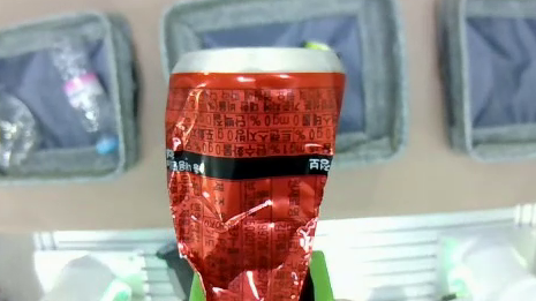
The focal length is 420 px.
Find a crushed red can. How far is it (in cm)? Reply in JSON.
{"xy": [251, 113], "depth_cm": 9.7}
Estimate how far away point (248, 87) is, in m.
0.096
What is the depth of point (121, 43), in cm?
52.2
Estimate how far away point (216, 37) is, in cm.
54.6
